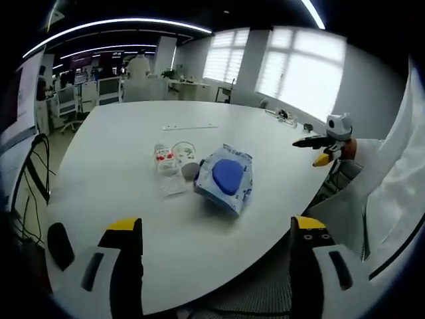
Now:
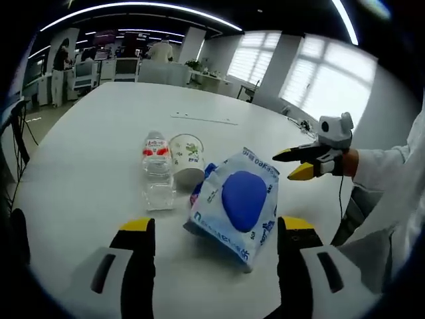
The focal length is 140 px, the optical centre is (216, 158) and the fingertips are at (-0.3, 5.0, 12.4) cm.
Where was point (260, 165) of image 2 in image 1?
[236, 154]
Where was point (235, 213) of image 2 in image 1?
[223, 185]
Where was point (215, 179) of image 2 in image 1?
[207, 166]
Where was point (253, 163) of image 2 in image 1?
[230, 153]
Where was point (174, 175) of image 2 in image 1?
[181, 169]
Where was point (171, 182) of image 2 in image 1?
[180, 174]
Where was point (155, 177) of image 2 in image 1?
[169, 172]
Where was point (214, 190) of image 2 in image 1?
[207, 172]
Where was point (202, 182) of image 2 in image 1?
[198, 171]
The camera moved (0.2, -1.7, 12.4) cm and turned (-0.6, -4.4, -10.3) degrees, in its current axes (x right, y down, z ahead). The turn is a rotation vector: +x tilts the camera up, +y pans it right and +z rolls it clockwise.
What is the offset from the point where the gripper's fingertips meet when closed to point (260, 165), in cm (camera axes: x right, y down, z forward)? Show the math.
Match in image 1: (236, 154)
Lens distortion: too large to triangulate
Depth by eye ≈ 27.8 cm
Right of the camera ≈ 9.1 cm
Down from the camera ≈ 1.6 cm
Offset = (right, down, depth) - fingertips = (9.1, 1.6, 27.8) - (-0.3, 5.0, 12.4) = (9.4, -3.4, 15.4) cm
Between the fingers? no
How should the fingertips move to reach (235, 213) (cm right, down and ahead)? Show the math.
Match in image 1: (223, 185)
Lens distortion: too large to triangulate
Depth by eye ≈ 17.7 cm
Right of the camera ≈ 2.6 cm
Down from the camera ≈ 7.4 cm
Offset = (right, down, depth) - fingertips = (2.6, 7.4, 17.7) - (-0.3, 5.0, 12.4) = (2.9, 2.4, 5.3) cm
Between the fingers? no
